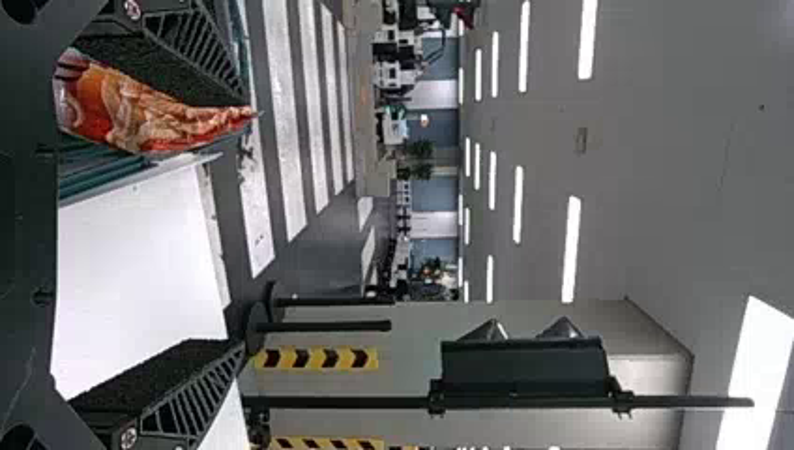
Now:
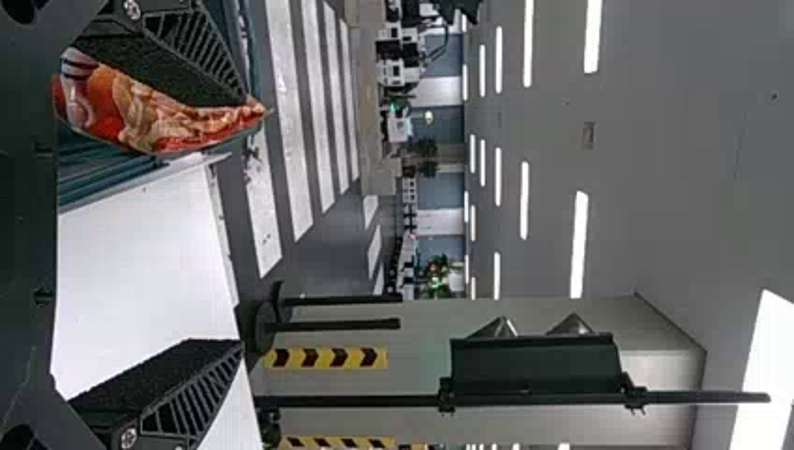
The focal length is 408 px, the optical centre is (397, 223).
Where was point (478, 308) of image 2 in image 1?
[470, 311]
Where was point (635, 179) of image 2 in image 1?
[627, 185]
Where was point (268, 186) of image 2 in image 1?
[262, 187]
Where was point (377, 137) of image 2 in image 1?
[372, 139]
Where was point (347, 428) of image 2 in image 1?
[336, 429]
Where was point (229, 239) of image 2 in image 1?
[221, 239]
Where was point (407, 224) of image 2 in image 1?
[401, 226]
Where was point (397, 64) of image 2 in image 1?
[394, 66]
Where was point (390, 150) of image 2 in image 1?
[385, 152]
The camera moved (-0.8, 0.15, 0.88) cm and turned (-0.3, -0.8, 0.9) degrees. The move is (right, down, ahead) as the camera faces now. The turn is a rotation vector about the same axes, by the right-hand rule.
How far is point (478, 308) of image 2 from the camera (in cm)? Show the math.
Match in image 1: (470, 311)
Lens distortion: small
With the camera's turn undone = (470, 311) rotated by (0.3, 0.8, -0.9) degrees = (477, 308)
Shift in x = 477 - 478 = -1 px, too small to triangulate
Depth by eye ~ 309.6 cm
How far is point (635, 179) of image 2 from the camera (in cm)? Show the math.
Match in image 1: (627, 185)
Lens distortion: small
With the camera's turn undone = (627, 185) rotated by (0.3, 0.8, -0.9) degrees = (634, 179)
Shift in x = 634 - 635 = -1 px, too small to triangulate
Depth by eye ~ 310.6 cm
